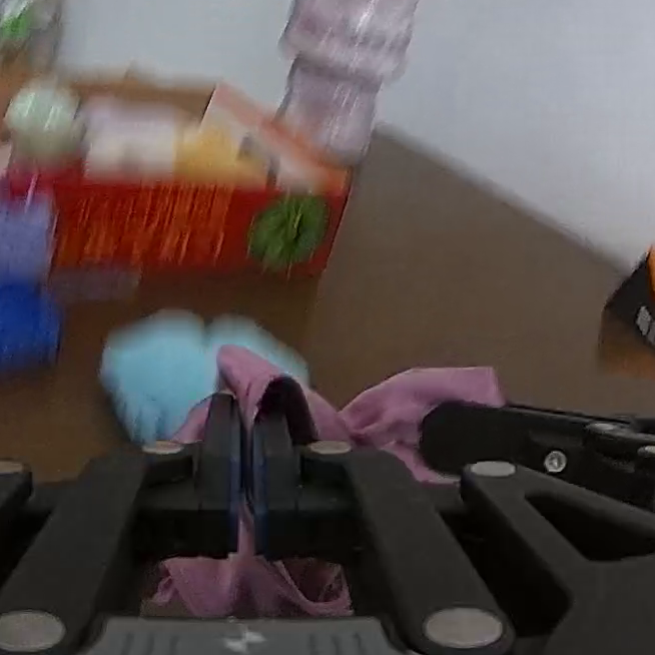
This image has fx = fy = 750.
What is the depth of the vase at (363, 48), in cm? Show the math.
True size ≈ 13.0 cm
Endpoints: (288, 25), (405, 62)
Size in pixels = √((405 - 288)² + (62 - 25)²) = 123 px
Depth = focal length · true size / size in pixels = 750 · 13.0 / 123 = 79.3 cm
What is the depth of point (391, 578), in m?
0.065
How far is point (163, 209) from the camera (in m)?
0.434
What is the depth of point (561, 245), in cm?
71.5
